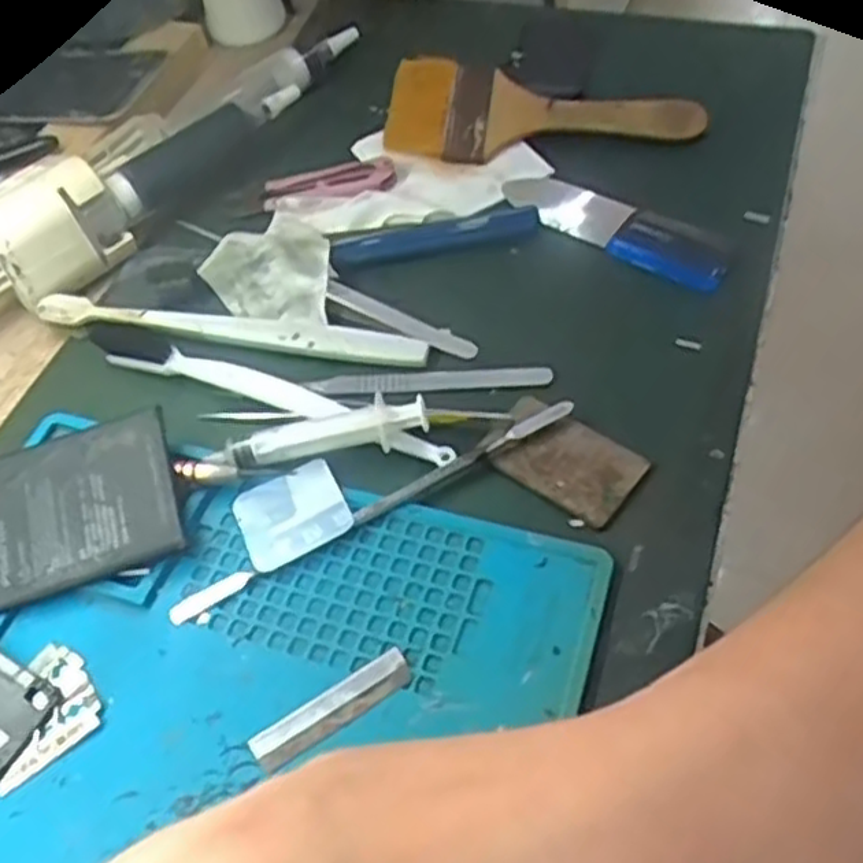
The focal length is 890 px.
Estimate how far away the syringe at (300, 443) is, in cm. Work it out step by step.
Edges: (186, 479), (424, 401)
Actual size parallel to the image plane: about 10.0 cm
Size in the image = sqrt((424 - 186)^2 + (479 - 401)^2) = 250 px
Depth = focal length * actual size / size in the image = 890 * 10.0 / 250 = 35.6 cm
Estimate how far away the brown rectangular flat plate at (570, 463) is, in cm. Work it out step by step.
Edges: (511, 408), (640, 481)
Actual size parallel to the image plane: about 5.9 cm
Size in the image = sqrt((640 - 511)^2 + (481 - 408)^2) = 148 px
Depth = focal length * actual size / size in the image = 890 * 5.9 / 148 = 35.5 cm
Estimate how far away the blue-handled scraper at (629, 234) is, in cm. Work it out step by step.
Edges: (504, 184), (726, 271)
Actual size parallel to the image plane: about 11.6 cm
Size in the image = sqrt((726 - 504)^2 + (271 - 184)^2) = 238 px
Depth = focal length * actual size / size in the image = 890 * 11.6 / 238 = 43.4 cm
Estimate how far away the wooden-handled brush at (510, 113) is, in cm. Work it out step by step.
Edges: (392, 81), (700, 136)
Actual size parallel to the image plane: about 16.6 cm
Size in the image = sqrt((700 - 392)^2 + (136 - 81)^2) = 313 px
Depth = focal length * actual size / size in the image = 890 * 16.6 / 313 = 47.2 cm
